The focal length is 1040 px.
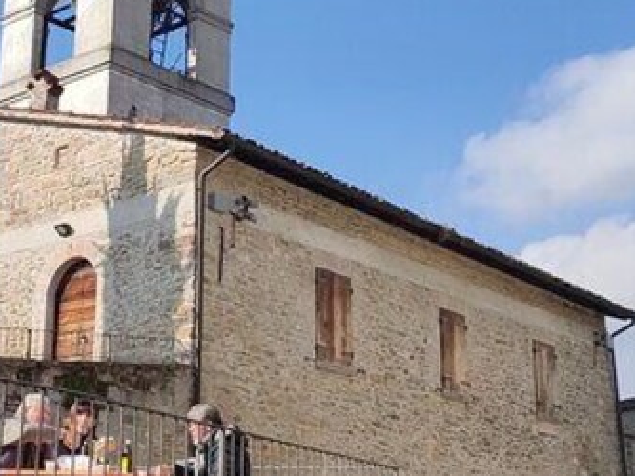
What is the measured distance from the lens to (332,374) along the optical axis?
44.2ft

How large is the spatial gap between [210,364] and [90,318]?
2026mm

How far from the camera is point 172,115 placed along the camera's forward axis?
2069 cm

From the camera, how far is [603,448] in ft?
64.7

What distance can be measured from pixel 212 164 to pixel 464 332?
577 centimetres

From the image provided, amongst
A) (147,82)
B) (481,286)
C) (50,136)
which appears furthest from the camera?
(147,82)

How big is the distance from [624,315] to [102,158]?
11.5 m

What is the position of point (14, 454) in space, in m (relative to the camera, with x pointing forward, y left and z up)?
(5.55, 1.65, -1.18)

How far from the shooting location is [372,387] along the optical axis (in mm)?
14120

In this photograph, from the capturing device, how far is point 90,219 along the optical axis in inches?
521

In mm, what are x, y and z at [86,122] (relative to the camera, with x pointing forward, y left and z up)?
(13717, 3088, 1555)

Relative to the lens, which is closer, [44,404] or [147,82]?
[44,404]

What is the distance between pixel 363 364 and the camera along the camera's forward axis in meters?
14.0

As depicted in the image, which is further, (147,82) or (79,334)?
(147,82)

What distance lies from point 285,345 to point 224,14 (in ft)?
38.6

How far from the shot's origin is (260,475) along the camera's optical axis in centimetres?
1068

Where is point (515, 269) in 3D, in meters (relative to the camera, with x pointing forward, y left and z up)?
(17.50, -3.11, -0.49)

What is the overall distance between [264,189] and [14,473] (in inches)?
329

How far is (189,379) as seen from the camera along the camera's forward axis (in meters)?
11.3

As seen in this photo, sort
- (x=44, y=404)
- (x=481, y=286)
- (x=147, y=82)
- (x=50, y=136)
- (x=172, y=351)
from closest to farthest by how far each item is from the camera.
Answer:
(x=44, y=404) < (x=172, y=351) < (x=50, y=136) < (x=481, y=286) < (x=147, y=82)

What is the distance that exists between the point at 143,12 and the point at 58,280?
8728 millimetres

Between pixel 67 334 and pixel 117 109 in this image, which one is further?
pixel 117 109

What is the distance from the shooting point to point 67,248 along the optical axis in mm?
13287
